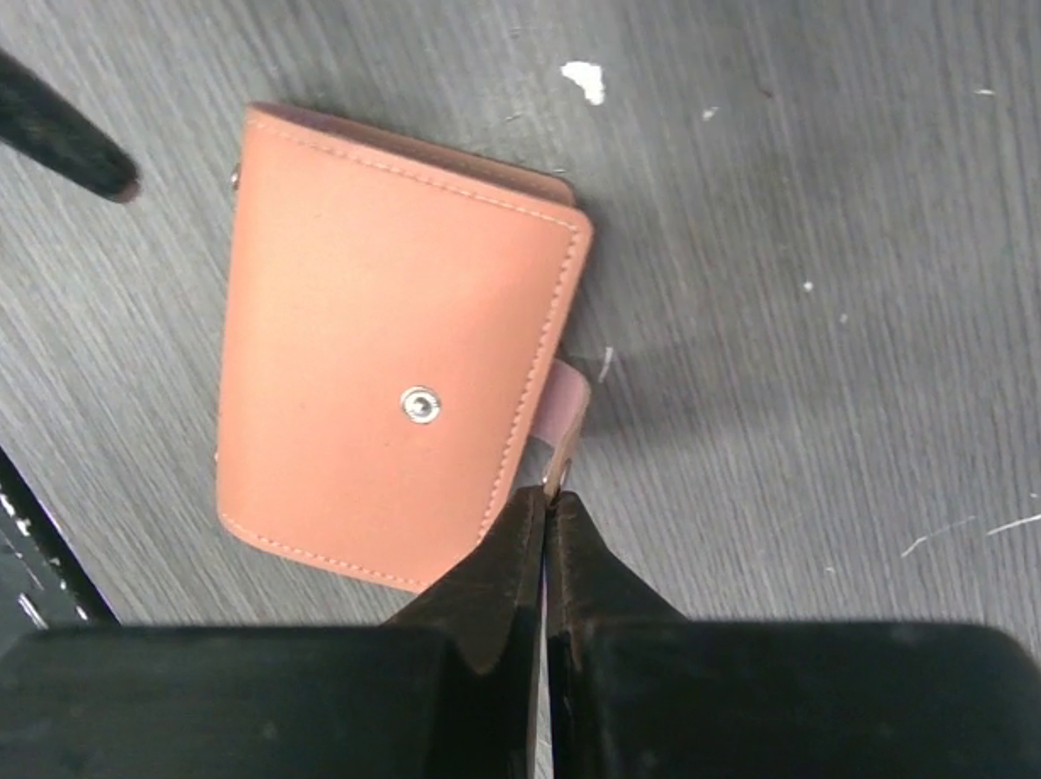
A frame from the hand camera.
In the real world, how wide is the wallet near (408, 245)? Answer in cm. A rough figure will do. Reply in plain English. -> The width across the wallet near (408, 245) works out to 8 centimetres.
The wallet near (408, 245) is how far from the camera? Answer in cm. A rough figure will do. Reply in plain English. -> The wallet near (408, 245) is at a depth of 16 centimetres.
